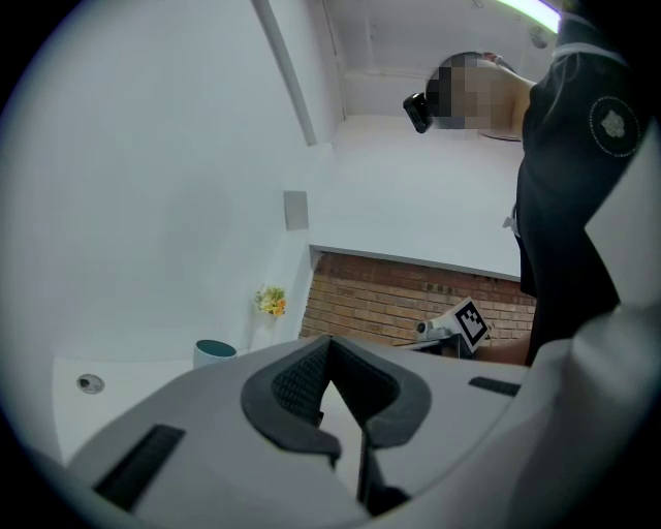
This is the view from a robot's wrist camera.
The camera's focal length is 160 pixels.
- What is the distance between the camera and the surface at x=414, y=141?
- Estimated at 1.105 m.
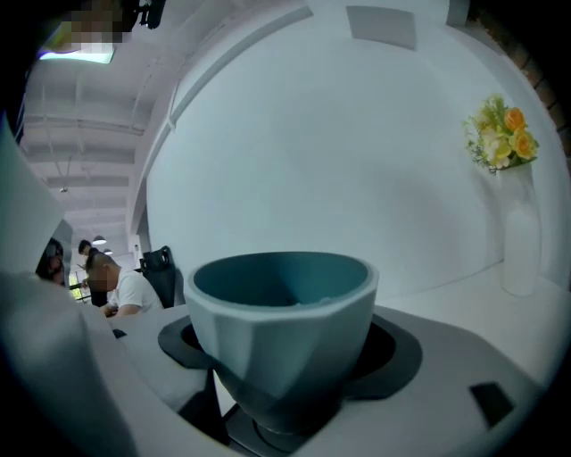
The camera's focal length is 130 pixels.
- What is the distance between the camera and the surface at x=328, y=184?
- Estimated at 0.340 m.
